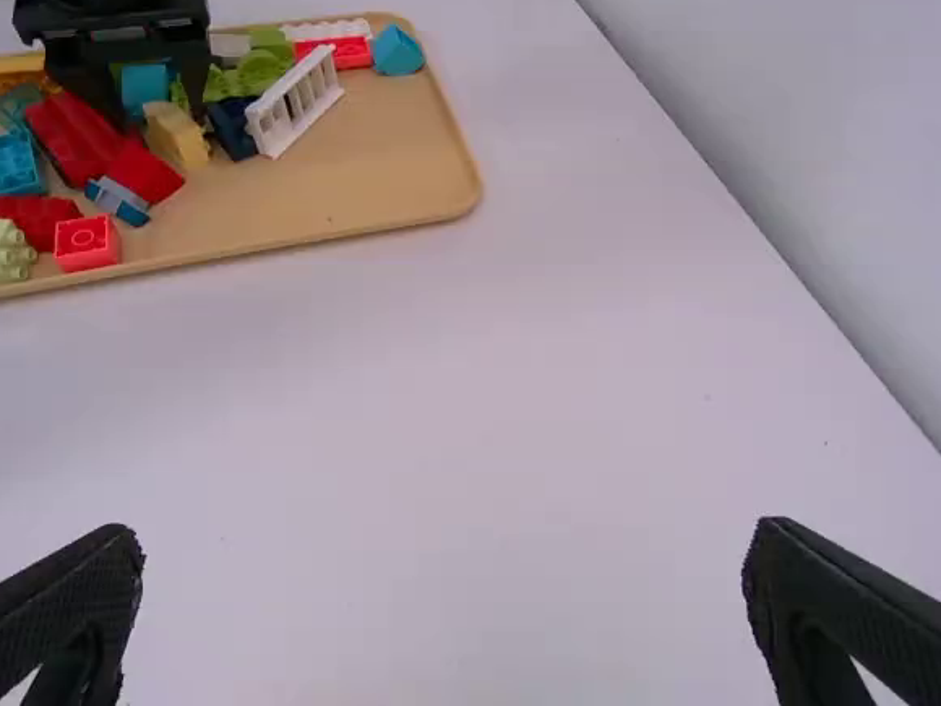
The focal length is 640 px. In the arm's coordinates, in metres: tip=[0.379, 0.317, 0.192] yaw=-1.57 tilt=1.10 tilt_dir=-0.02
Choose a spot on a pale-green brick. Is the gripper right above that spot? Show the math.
Pale-green brick: pixel (2, 249)
Spot straight below the gripper: below the picture
Gap right in the picture ≈ -0.262 m
Gap up in the picture ≈ 0.239 m
Picture right, in the arm's axes = (cos(yaw), sin(yaw)) = (cos(-1.57), sin(-1.57)) = (0.001, -1.000)
Picture up, in the arm's axes = (-sin(yaw), cos(yaw)) = (1.000, 0.001)
Move = gap right · picture right + gap up · picture up = -0.262 · (0.001, -1.000) + 0.239 · (1.000, 0.001) = (0.239, 0.262) m
New position = tip + move = (0.379, 0.317) + (0.239, 0.262) = (0.618, 0.579) m
Length of the move = √(0.239² + 0.262²) = 0.355 m
Lined up (within 0.02 m)? 0.355 ≥ 0.02, so no
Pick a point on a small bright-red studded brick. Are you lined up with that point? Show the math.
Small bright-red studded brick: pixel (86, 244)
Spot straight below the gripper: below the picture
Gap right in the picture ≈ -0.215 m
Gap up in the picture ≈ 0.249 m
Picture right, in the arm's axes = (cos(yaw), sin(yaw)) = (cos(-1.57), sin(-1.57)) = (0.001, -1.000)
Picture up, in the arm's axes = (-sin(yaw), cos(yaw)) = (1.000, 0.001)
Move = gap right · picture right + gap up · picture up = -0.215 · (0.001, -1.000) + 0.249 · (1.000, 0.001) = (0.249, 0.215) m
New position = tip + move = (0.379, 0.317) + (0.249, 0.215) = (0.628, 0.532) m
Length of the move = √(0.249² + 0.215²) = 0.329 m
Lined up (within 0.02 m)? 0.329 ≥ 0.02, so no
